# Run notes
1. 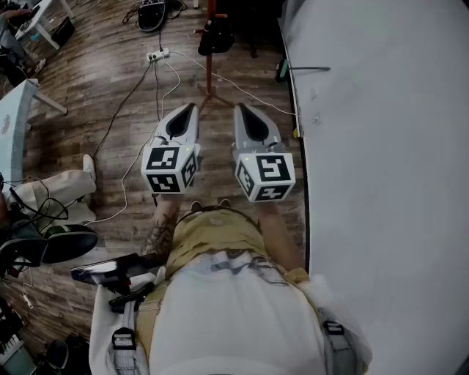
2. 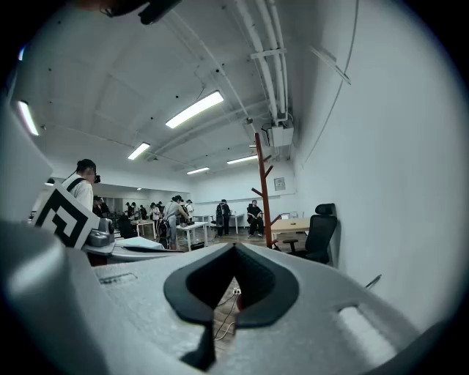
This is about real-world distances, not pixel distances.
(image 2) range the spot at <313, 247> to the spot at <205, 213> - 5.22 metres
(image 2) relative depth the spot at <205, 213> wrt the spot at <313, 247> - 4.42 metres
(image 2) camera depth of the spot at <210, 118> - 2.61 metres
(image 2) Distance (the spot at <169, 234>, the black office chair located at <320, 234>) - 2.93 metres
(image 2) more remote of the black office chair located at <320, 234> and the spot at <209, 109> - The spot at <209, 109>
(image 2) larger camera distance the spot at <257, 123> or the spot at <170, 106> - The spot at <257, 123>
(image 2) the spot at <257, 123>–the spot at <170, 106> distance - 2.31 metres
